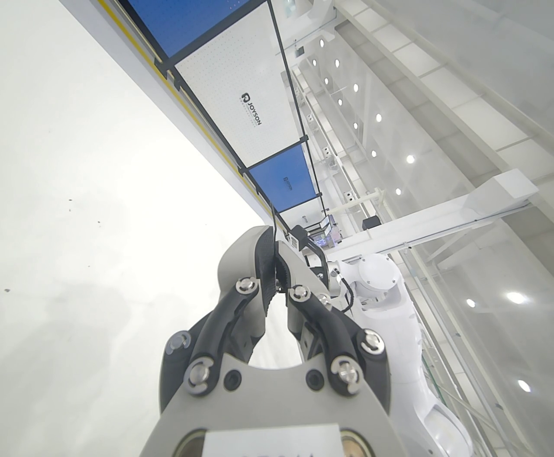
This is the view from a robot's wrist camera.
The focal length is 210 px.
- Determine whether the spot at (326, 234) is located at a distance greater than 30 feet from the camera. Return a boolean.
- False
- So how far away from us is the spot at (308, 62) in this picture?
- ~18.4 feet.
- Work out which of the spot at (456, 176) and the spot at (415, 286) is closer to the camera.
- The spot at (456, 176).
